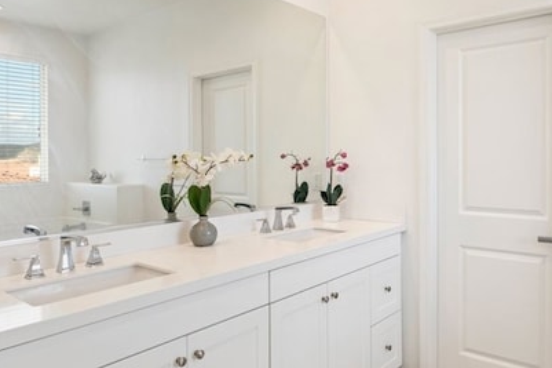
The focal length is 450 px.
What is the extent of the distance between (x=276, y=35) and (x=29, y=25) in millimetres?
1295

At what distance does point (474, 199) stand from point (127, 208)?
1.76m

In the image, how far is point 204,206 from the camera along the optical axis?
2100mm

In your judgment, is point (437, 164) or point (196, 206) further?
point (437, 164)

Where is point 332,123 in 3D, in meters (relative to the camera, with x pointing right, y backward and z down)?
(0.37, -2.89, -0.39)

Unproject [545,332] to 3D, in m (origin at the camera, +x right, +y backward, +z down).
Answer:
(1.34, -2.22, 0.73)

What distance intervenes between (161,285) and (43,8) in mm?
1109

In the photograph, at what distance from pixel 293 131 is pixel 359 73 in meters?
0.55

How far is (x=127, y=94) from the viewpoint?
6.45ft

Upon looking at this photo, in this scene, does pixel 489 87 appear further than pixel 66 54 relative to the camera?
Yes

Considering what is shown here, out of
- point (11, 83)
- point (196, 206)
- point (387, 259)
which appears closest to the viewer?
point (11, 83)

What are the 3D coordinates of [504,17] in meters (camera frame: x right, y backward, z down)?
(1.15, -2.18, -0.84)

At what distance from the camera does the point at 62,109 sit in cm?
177

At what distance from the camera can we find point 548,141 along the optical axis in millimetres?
2148

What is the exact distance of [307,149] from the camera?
2791mm

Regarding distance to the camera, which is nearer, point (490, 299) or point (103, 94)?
point (103, 94)

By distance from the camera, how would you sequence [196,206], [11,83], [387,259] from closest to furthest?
[11,83]
[196,206]
[387,259]

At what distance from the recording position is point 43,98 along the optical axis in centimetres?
171

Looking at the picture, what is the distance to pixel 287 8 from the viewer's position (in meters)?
2.59

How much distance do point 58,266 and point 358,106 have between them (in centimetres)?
184

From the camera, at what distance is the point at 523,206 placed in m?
2.26

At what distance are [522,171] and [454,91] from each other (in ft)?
1.81

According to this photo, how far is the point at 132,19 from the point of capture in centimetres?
198
